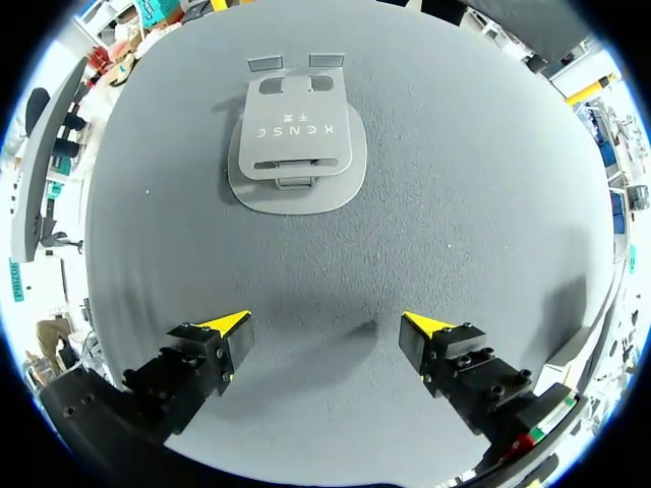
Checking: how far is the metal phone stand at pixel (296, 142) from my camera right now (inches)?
3.9

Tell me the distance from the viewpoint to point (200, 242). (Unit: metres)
0.114

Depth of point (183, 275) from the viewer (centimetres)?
11.2

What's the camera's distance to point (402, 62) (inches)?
4.9

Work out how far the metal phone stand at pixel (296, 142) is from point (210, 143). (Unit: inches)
2.5

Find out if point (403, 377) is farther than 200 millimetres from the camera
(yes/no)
No

